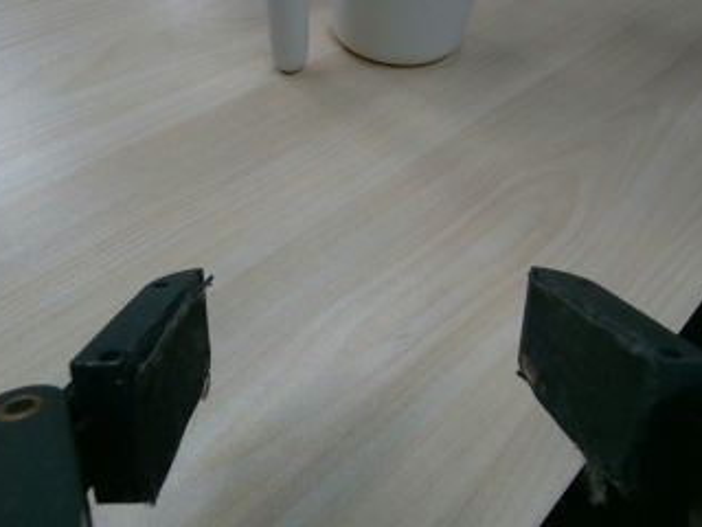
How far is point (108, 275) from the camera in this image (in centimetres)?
15.2

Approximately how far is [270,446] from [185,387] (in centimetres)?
5.2

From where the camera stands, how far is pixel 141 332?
0.070m

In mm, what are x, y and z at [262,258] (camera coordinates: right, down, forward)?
(-30, -2, 162)

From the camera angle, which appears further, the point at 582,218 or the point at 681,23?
the point at 681,23

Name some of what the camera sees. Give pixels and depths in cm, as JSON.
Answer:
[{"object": "white post", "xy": [288, 34], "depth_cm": 20.7}, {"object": "pale wooden table", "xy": [336, 220], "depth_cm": 17.5}]

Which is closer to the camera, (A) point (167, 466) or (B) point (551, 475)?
(A) point (167, 466)

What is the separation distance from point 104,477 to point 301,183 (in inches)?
5.29

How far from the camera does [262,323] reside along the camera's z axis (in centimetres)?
14.7

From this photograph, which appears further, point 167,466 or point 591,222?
point 591,222

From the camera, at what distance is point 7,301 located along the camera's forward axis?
0.468ft

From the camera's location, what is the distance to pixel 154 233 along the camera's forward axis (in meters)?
0.164

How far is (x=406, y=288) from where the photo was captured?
0.160 metres

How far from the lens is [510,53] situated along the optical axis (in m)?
0.255

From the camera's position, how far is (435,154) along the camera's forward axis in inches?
7.93

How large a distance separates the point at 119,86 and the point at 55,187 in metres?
0.065

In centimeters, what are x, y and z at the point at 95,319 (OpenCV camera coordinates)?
(-7.8, 1.7, 14.2)

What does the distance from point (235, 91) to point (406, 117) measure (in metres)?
0.079
